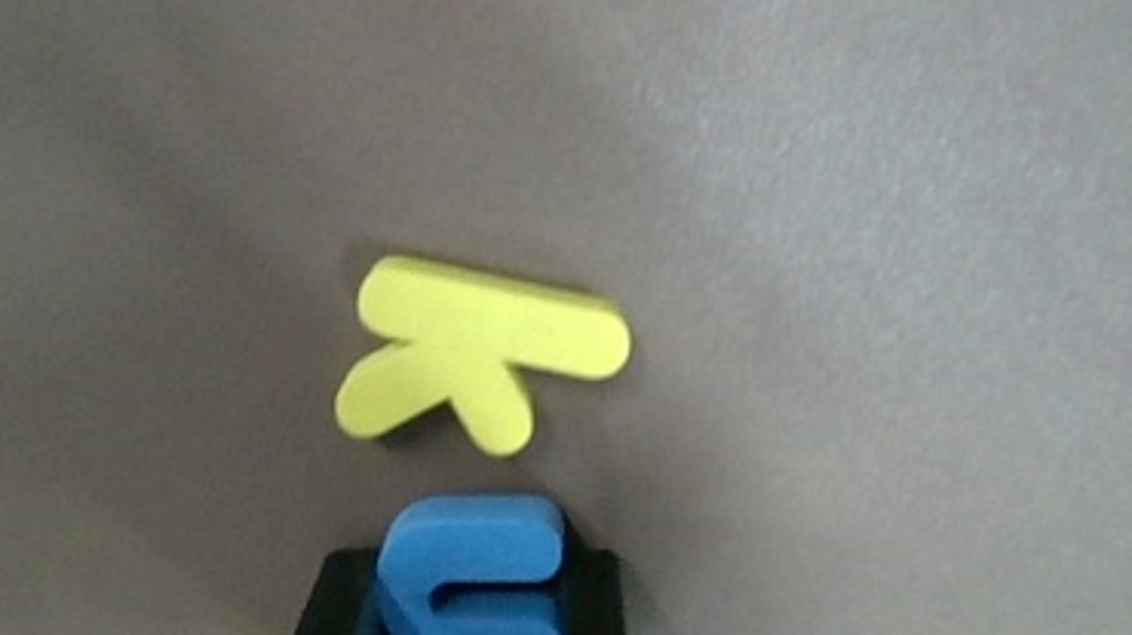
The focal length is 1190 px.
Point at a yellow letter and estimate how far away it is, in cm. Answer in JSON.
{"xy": [477, 345], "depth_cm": 14.5}
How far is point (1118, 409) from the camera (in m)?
0.157
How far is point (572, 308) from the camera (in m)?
0.145
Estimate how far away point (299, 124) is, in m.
0.148
